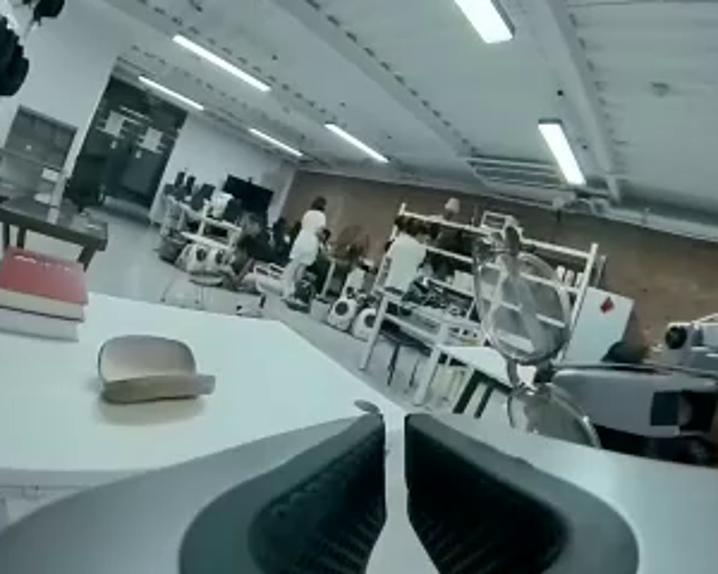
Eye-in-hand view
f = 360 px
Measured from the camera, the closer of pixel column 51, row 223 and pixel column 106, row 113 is pixel column 51, row 223.
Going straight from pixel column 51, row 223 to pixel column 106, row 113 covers 377 cm.
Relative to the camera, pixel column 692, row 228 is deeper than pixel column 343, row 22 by 46 cm.
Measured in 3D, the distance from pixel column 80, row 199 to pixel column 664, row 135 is 683 cm.
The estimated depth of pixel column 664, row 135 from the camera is 238 cm.
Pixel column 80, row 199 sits 425 cm from the camera.
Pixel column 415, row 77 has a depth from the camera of 323 cm.
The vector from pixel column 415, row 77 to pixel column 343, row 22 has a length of 93 cm.
